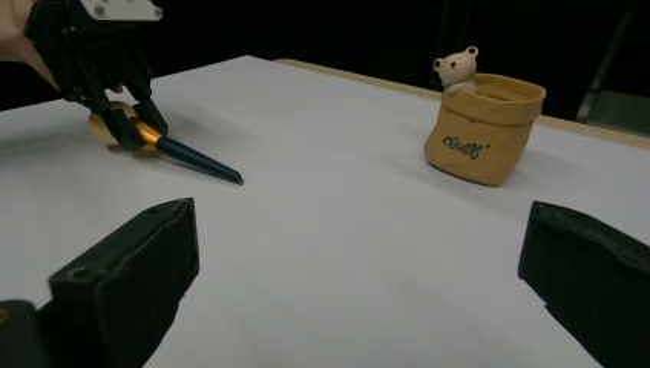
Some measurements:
Next: depth of the brush at [190, 161] minus depth of point [354, 339]. Roughly is fine.
Roughly 136 millimetres.
camera to point [537, 321] distance pls
Roughly is fine.
Roughly 180 millimetres.
Tell me whether point [603, 123] is closer to the camera than point [334, 123].
No.
What's the depth to point [491, 115]? Roughly is fine.
Roughly 257 millimetres.
What depth does the camera see point [511, 164] at? Roughly is fine.
Roughly 279 millimetres.
Can you tell how far point [341, 167] is from the camera? Roughly is fine.
Roughly 319 millimetres.
